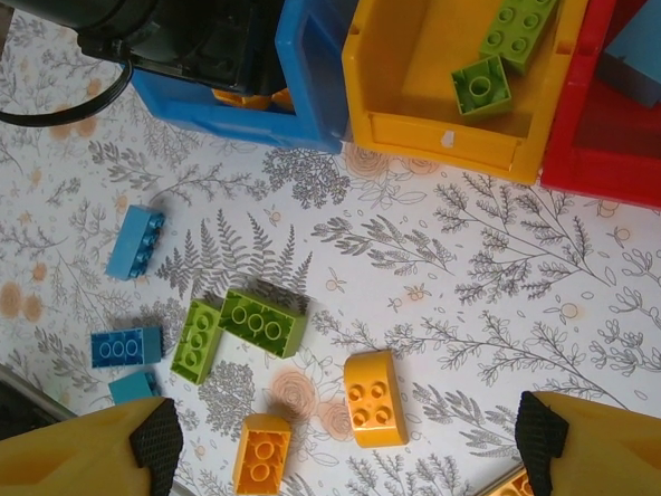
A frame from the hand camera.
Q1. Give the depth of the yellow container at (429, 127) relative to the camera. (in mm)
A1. ~263 mm.

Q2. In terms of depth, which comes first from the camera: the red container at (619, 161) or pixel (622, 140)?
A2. The red container at (619, 161).

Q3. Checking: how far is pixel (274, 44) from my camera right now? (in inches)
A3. ~10.0 in.

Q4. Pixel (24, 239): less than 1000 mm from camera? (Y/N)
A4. Y.

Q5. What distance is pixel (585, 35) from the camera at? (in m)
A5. ~0.201 m.

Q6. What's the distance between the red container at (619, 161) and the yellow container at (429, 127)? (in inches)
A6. ~4.1 in.

